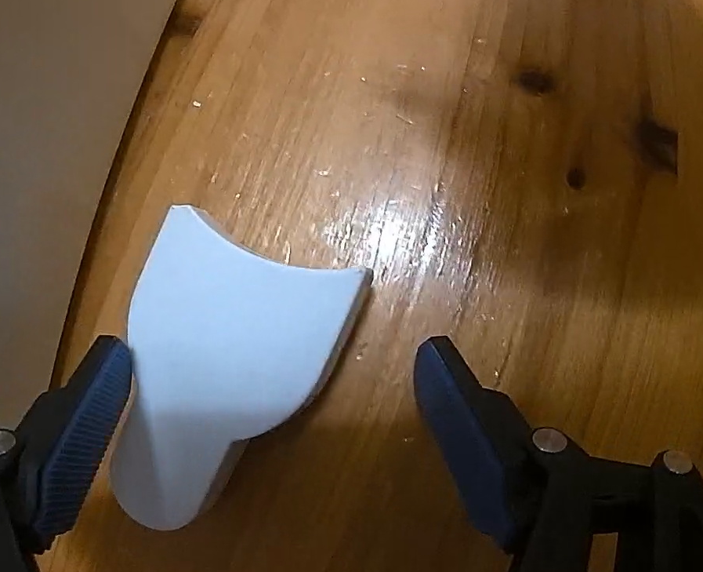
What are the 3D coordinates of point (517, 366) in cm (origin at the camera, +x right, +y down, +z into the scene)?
(4.5, 2.3, 12.5)

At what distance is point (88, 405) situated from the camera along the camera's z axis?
0.275 feet

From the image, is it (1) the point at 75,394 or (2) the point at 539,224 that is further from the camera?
(2) the point at 539,224

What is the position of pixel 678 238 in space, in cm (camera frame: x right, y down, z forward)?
(10.4, -1.0, 12.6)

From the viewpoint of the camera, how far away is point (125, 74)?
13.2 cm

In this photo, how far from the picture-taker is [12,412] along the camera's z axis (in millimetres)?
110

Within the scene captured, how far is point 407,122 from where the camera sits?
0.448 ft

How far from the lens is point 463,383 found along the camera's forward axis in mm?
99

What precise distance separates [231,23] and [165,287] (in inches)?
3.82

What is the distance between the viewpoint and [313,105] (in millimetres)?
139

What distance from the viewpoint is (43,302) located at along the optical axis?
0.387 feet

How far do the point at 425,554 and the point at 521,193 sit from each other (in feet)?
0.340

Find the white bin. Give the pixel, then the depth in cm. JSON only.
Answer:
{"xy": [16, 182], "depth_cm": 9.3}

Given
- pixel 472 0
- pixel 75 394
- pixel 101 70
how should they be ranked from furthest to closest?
pixel 472 0, pixel 101 70, pixel 75 394

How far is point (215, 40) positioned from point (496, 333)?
13.1 cm

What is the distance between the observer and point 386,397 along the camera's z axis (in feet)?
0.412

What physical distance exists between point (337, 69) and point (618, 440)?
0.465ft

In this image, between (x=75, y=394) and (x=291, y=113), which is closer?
(x=75, y=394)
